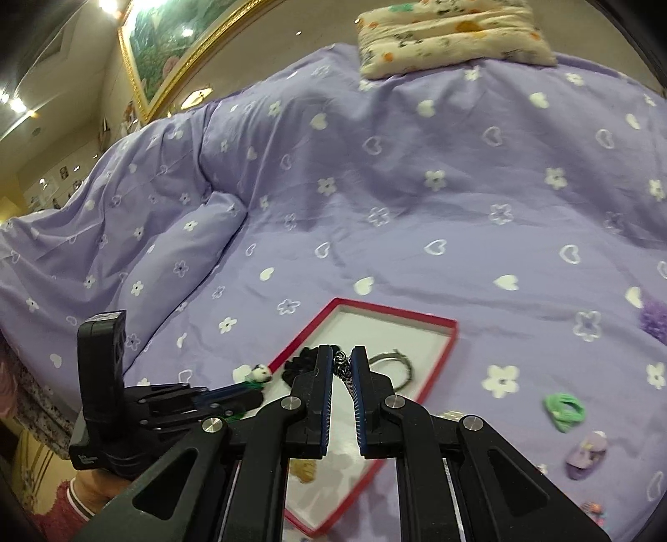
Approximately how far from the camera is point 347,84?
43.4 cm

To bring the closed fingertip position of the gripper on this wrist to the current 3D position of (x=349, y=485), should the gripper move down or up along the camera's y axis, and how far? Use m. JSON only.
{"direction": "down", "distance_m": 0.162}

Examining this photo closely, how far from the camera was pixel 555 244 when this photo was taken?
1.018ft

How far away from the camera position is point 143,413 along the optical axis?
14.9cm

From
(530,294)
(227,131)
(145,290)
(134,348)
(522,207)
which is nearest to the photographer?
(530,294)

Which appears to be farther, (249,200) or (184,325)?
(249,200)

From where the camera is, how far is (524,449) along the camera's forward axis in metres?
0.161

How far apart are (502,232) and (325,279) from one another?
34.3cm

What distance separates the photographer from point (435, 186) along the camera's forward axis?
0.444 meters

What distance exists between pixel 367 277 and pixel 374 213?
146 millimetres

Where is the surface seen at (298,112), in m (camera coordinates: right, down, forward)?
(-0.093, -0.399, 0.489)

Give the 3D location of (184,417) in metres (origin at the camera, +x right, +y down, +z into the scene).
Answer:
(-0.113, 0.097, 0.146)

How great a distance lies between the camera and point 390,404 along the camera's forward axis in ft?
0.251

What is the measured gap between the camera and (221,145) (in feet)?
2.185

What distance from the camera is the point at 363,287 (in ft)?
1.499

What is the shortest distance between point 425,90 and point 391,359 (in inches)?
19.78

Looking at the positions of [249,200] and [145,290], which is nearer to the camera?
[145,290]

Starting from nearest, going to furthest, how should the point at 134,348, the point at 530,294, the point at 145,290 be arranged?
the point at 530,294, the point at 134,348, the point at 145,290

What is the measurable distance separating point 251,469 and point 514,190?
1.706ft

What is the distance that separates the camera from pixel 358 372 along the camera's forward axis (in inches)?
3.81

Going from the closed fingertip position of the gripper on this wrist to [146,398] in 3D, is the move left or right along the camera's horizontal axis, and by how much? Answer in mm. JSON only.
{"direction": "left", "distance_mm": 173}

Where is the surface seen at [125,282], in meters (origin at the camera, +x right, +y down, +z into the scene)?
(-0.629, -0.010, 0.565)

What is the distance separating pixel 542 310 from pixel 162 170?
43.79 inches

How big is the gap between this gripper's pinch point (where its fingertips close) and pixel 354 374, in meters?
0.029

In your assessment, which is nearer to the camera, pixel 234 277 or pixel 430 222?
pixel 430 222

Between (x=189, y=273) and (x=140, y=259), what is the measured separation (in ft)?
0.661

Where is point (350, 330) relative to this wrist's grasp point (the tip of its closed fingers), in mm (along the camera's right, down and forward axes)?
(17, 32, 263)
